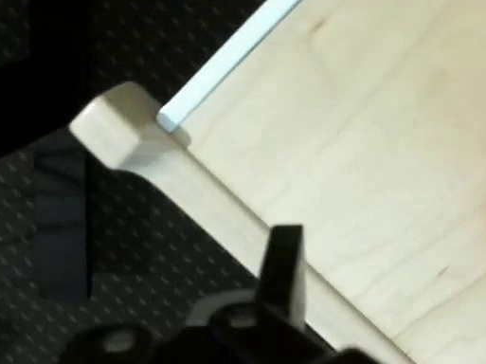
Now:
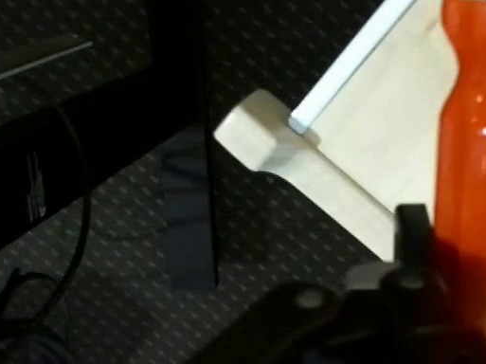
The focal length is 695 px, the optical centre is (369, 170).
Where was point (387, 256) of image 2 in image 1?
[256, 273]
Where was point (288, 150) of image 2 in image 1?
[154, 149]
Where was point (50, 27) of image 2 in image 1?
out of view
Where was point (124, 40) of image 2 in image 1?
[1, 28]
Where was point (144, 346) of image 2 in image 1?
[2, 360]
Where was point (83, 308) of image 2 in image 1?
out of view
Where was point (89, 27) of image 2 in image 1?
out of view
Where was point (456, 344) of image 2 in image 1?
on the gripper
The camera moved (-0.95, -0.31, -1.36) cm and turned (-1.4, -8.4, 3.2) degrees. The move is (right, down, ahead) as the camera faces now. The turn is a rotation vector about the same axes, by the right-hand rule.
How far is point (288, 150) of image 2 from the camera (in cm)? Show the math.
Match in image 1: (154, 149)
Lens distortion: small
Without the rotation = (154, 149) rotated by (1.4, 8.4, -3.2) degrees = (260, 142)
Shift in x = 260 - 288 = -28 px
Pixels from centre = 260 - 369 = -109 px
Depth = (focal length × move right - pixels from centre × move ahead) / shift = (695 × (-0.95) - (-109) × (-1.36)) / (-28) = (-660.25 - 148.24) / (-28) = -808.49 / (-28) = 28.9 cm
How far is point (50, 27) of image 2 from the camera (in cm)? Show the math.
Match in image 1: out of view, so can't triangulate
Estimated depth ≈ 104.2 cm
